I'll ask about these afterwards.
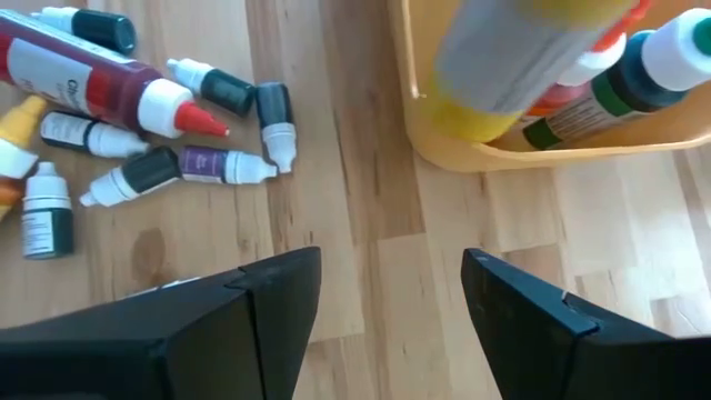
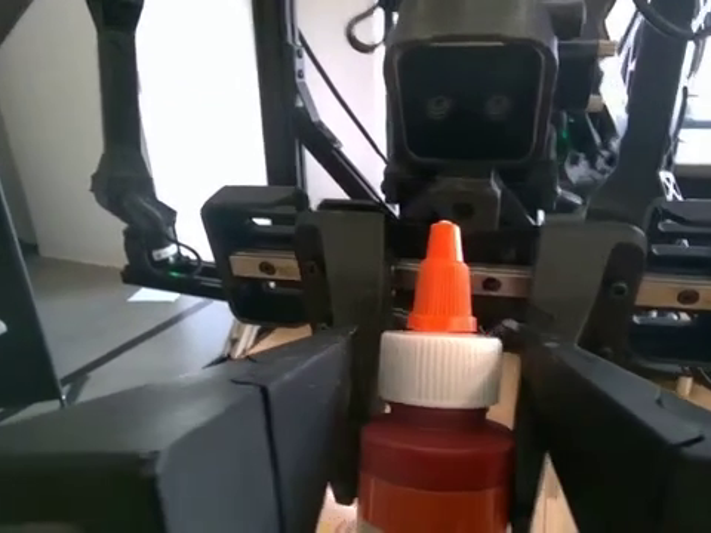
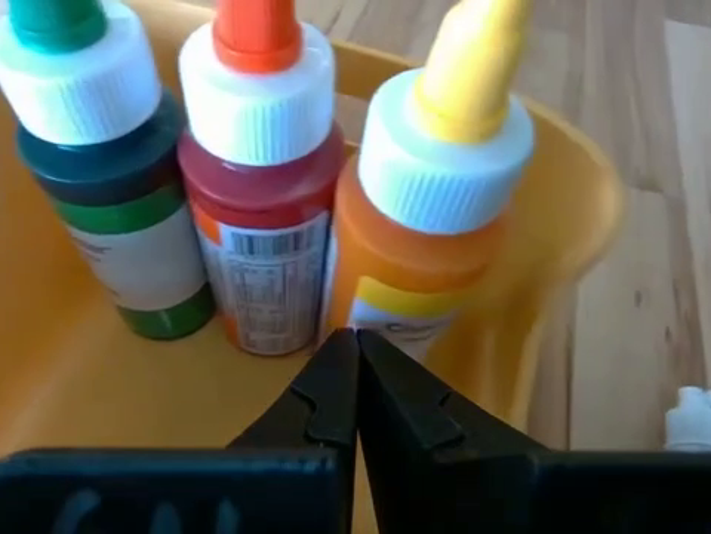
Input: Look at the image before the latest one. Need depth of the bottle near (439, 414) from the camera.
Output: ~9.1 centimetres
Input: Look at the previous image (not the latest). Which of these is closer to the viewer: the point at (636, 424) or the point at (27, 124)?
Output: the point at (636, 424)
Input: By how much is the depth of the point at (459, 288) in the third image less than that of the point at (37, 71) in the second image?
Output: 241.2 centimetres
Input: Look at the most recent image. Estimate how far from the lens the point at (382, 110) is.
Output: ~7.8 centimetres
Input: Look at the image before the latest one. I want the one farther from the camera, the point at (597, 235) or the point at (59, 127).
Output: the point at (59, 127)
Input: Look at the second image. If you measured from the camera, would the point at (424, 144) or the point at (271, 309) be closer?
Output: the point at (424, 144)
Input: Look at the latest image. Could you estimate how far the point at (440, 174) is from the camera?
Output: ~7.3 centimetres
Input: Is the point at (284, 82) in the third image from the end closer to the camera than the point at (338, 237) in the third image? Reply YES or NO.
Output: NO
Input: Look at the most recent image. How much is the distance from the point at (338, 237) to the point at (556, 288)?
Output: ~5.2 centimetres
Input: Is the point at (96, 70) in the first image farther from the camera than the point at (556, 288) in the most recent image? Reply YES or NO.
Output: YES
